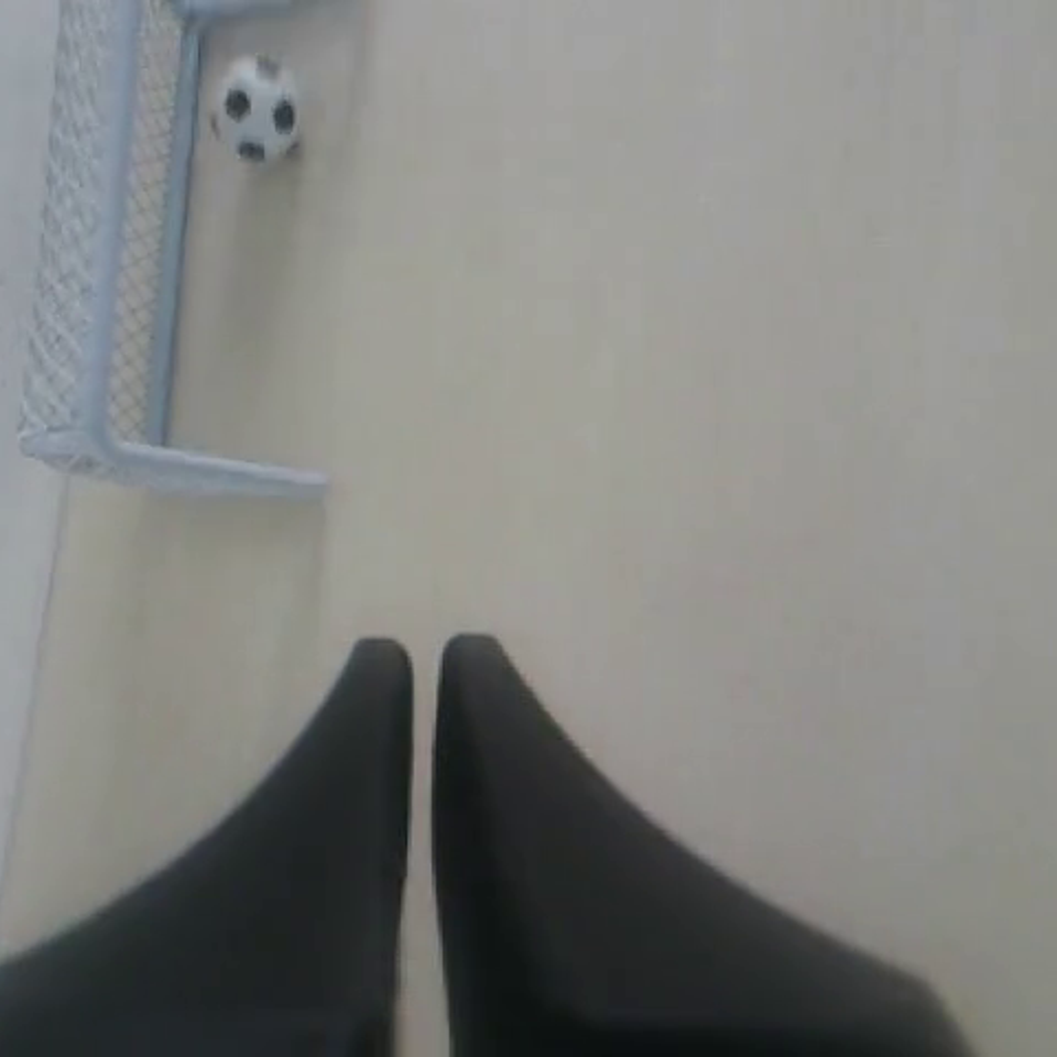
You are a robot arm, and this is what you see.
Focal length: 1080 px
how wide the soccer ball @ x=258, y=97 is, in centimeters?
3.5 cm
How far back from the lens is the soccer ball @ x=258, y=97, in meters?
0.450 m
